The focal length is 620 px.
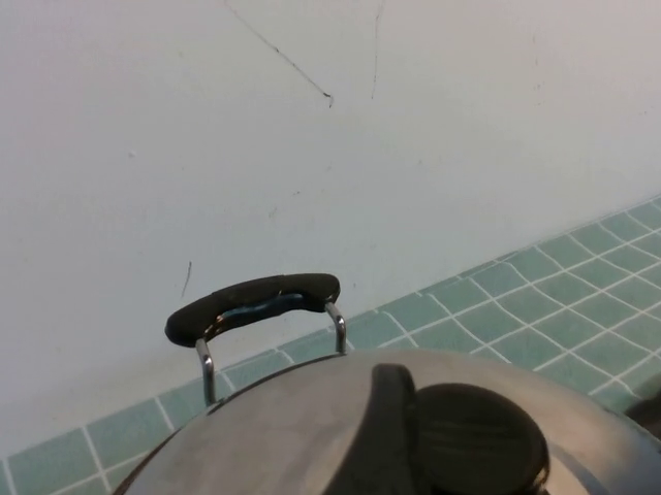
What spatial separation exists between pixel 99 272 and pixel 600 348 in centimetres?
44.3

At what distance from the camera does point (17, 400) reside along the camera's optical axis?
38.5 centimetres

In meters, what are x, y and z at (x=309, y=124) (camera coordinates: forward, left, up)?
(0.434, 0.012, 0.092)

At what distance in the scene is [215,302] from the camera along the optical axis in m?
0.31

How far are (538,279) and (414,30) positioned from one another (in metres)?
0.35

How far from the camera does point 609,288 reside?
673mm

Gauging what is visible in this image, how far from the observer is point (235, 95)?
390mm

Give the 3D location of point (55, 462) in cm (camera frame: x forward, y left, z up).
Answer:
(40.7, 17.5, -13.4)

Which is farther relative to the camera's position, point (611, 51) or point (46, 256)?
point (611, 51)

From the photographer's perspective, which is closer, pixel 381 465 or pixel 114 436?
pixel 381 465

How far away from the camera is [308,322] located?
0.53 metres

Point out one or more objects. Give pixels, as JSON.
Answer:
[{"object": "knob", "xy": [480, 444]}]

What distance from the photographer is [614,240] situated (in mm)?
774

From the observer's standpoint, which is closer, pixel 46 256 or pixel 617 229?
pixel 46 256

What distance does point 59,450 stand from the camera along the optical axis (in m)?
0.41

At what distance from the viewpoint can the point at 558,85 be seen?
584mm

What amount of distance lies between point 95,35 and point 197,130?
0.262ft

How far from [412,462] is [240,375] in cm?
42.6
